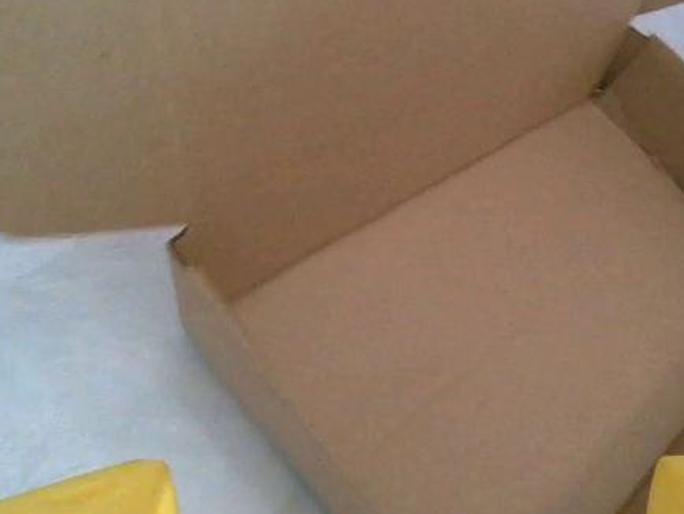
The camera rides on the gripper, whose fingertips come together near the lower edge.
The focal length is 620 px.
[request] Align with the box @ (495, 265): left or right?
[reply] Right, judging by the image.
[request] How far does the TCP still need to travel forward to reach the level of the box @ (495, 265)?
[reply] 7.6 in more.
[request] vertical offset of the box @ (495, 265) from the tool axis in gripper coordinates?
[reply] You'd move 2.3 in down.
